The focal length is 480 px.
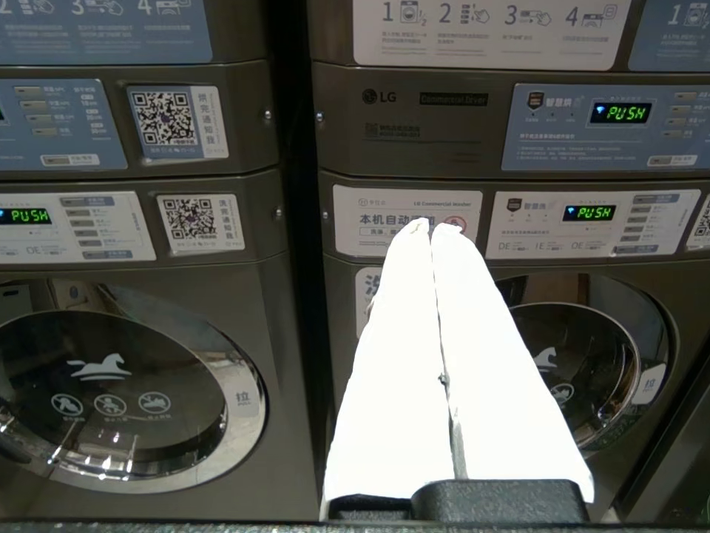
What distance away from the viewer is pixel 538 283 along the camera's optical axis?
707 millimetres

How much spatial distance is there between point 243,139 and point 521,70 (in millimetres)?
329

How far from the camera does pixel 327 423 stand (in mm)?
1008

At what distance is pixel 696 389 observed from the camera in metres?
0.898

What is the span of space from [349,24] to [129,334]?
1.867 ft

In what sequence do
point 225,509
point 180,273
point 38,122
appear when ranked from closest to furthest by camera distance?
point 38,122
point 180,273
point 225,509

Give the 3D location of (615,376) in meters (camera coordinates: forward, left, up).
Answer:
(0.843, -0.468, -0.197)

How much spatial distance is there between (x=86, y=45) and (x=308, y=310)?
1.549ft

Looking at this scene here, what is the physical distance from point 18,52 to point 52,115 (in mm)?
66

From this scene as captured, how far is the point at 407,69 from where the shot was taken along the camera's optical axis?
0.530 m

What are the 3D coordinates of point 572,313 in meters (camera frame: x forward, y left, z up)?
(0.755, -0.345, -0.075)

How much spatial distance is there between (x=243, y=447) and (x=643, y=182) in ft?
2.665

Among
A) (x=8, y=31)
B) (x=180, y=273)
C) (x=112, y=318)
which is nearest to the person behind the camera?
(x=8, y=31)

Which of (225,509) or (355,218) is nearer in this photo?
(355,218)

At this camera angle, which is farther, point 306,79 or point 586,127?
point 306,79

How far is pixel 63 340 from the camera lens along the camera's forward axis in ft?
2.616

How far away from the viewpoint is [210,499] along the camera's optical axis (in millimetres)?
1033

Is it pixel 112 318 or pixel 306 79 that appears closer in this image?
pixel 306 79

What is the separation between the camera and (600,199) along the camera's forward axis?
615 millimetres

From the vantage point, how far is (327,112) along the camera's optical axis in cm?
58.0

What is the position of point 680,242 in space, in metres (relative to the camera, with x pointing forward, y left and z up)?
(0.661, -0.461, 0.034)

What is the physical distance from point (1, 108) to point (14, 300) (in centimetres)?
30.2

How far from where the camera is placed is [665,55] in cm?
51.1
